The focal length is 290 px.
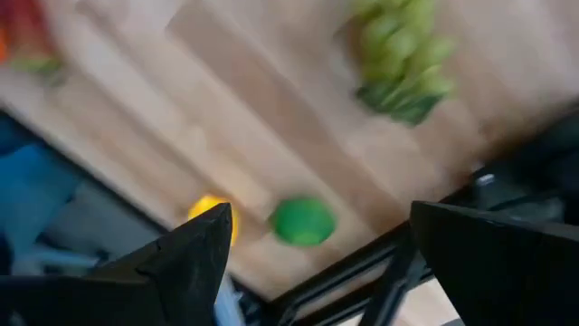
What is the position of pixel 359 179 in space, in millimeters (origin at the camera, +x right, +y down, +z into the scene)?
(67, 16, 306)

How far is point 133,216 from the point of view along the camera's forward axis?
348 mm

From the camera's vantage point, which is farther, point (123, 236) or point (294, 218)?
point (123, 236)

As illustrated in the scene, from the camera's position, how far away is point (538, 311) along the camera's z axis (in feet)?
0.190

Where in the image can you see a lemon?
[204, 205]

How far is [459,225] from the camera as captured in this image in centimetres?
8.0

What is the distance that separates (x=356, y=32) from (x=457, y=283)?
0.704 ft

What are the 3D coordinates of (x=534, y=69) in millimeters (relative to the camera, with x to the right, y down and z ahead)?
(202, -80, 246)

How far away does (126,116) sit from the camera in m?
0.290

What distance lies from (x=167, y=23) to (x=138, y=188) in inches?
7.21

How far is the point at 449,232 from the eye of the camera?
83mm

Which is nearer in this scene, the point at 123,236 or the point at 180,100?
the point at 180,100

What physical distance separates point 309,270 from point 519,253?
0.331 meters

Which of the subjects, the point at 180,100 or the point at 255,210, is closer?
the point at 180,100

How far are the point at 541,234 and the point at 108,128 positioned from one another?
34.4 cm

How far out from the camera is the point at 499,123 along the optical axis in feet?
0.882

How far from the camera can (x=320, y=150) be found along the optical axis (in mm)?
294

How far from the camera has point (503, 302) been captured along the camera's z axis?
0.217 feet
